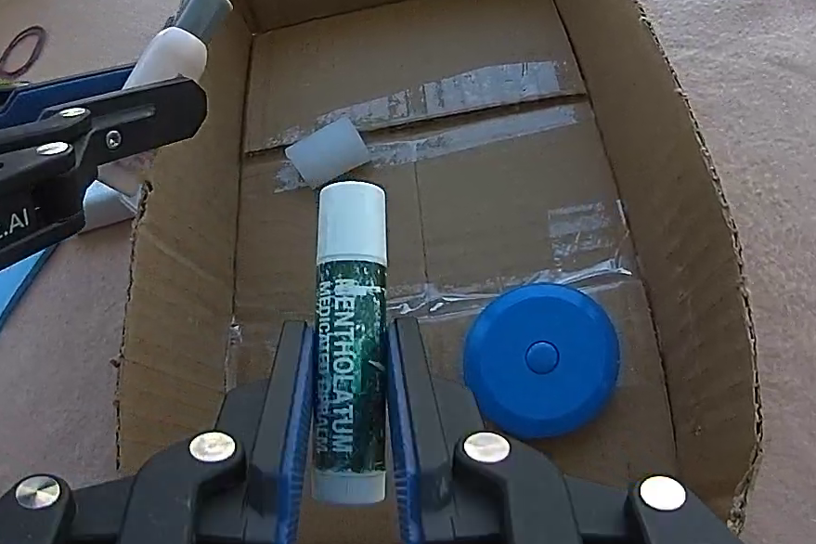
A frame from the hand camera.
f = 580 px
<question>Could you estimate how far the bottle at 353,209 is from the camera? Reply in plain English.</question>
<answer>In this image, the depth of the bottle at 353,209 is roughly 0.127 meters.</answer>
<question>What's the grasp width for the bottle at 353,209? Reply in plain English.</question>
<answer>The bottle at 353,209 measures 0.014 meters across.</answer>
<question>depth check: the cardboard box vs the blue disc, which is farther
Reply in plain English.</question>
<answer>Between the cardboard box and the blue disc, the one lying at greater depth is the cardboard box.</answer>
